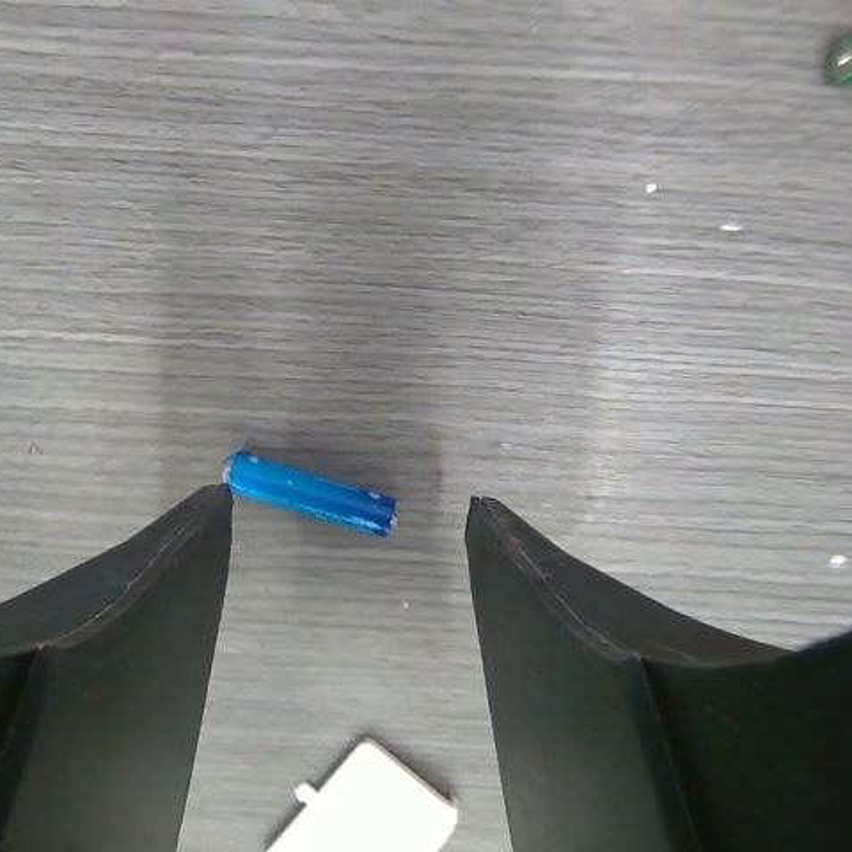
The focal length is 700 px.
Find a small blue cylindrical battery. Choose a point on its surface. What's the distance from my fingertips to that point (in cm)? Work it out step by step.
Where the fingertips would meet: pixel (346, 509), depth ≈ 14.9 cm
Small blue cylindrical battery: pixel (283, 487), depth ≈ 16.7 cm
Ahead = object depth - fingertip depth = 16.7 - 14.9 = 1.8 cm
Right of the fingertips ≈ -1.6 cm
Down from the fingertips ≈ -0.3 cm
Distance = √(ahead² + right² + down²) = √(1.8² + (-1.6)² + (-0.3)²) = 2.4 cm
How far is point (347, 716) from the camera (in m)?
0.187
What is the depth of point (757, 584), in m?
0.181
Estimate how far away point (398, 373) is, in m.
0.172
